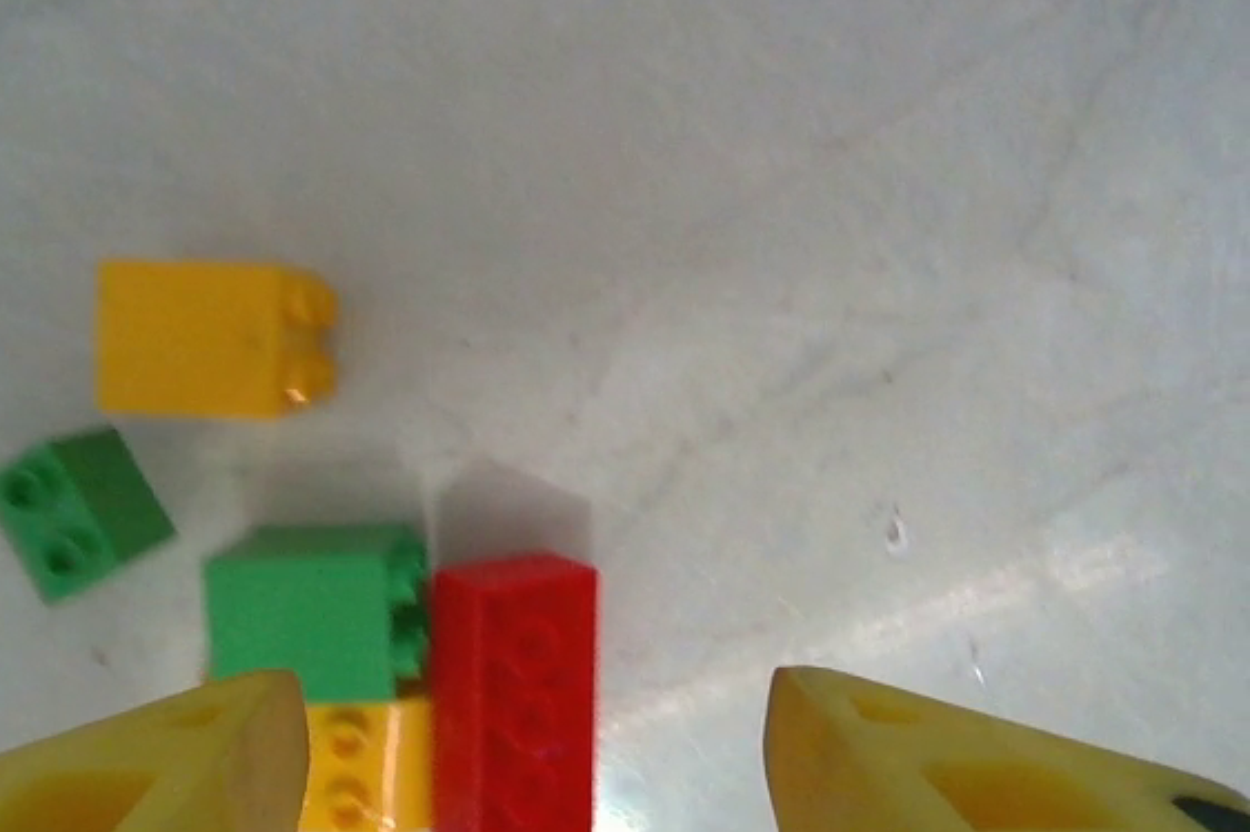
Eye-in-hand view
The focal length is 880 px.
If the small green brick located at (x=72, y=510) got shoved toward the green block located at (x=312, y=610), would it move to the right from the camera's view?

yes

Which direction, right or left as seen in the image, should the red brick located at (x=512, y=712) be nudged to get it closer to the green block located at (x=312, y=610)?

left

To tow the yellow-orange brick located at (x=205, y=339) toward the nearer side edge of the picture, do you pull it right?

no

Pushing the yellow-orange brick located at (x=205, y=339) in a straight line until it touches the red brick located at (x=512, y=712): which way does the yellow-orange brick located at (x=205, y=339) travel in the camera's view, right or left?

right

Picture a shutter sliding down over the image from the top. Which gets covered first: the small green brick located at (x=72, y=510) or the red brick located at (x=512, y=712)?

the small green brick

